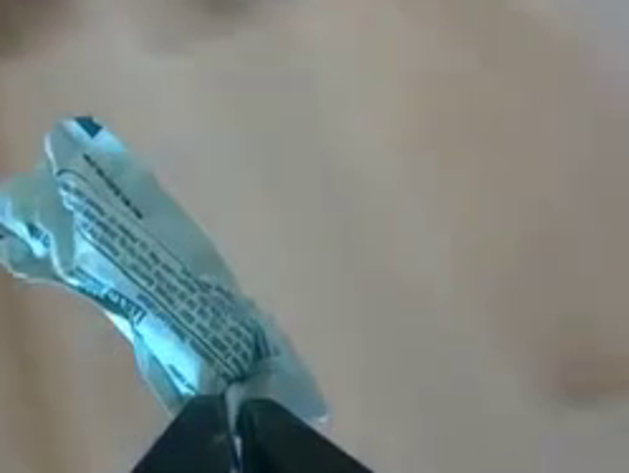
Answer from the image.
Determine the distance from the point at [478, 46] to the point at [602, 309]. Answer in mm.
Around 73 mm, point to point.
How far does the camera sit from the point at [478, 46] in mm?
I'd estimate 206 mm.
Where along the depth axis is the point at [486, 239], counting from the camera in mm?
Its depth is about 175 mm.
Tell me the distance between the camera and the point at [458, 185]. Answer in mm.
The camera is 183 mm from the point at [458, 185].
